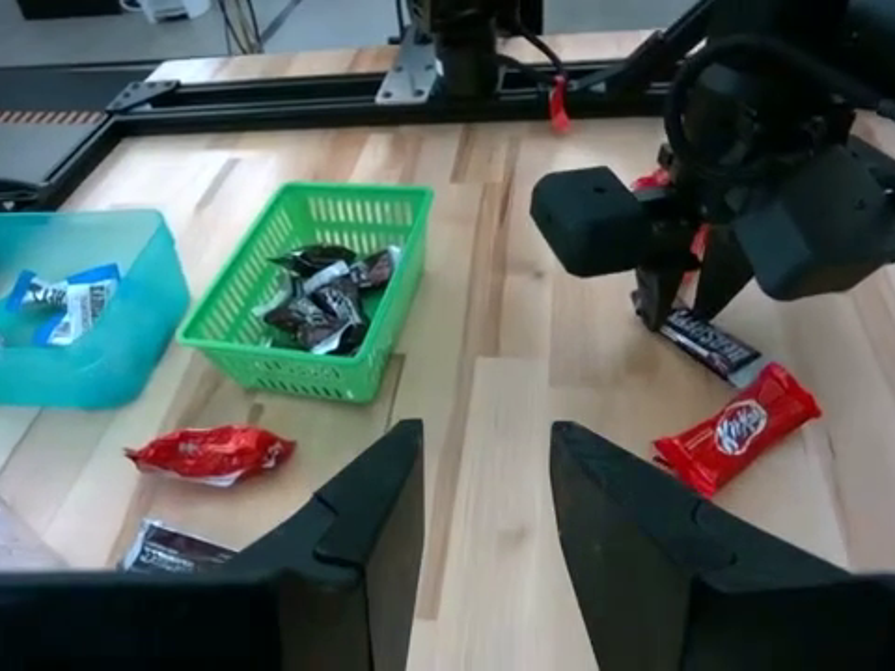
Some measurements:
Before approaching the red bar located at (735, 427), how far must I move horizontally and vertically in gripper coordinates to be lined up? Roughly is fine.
right by 14 cm and down by 9 cm
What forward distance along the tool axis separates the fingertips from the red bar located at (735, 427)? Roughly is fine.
about 17 cm
